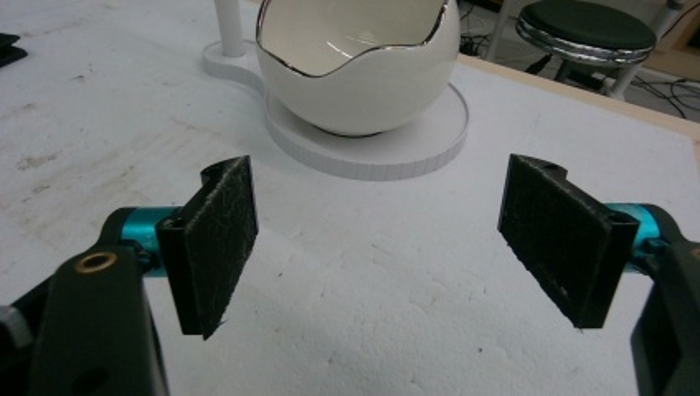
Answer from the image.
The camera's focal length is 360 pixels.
Tell me the distance between the camera and the white stand at <372, 149>.
25.1 centimeters

Looking at this photo, what's the depth of the point at <408, 365>?
16.3 centimeters

What's the camera-distance offset of the white bowl at <355, 63> beyond the point at <669, 235>?
11.0 centimeters

What is the depth separation between the point at <190, 155> and the point at <484, 136>, the farther of the two?
4.1 centimeters

Is the point at <228, 325> located more distant from the camera compared to the point at <636, 157>? Reply YES or NO.
NO

Judging from the image, how far is the white bowl at <355, 63> from the white stand at <372, 149>?
7.3 centimeters

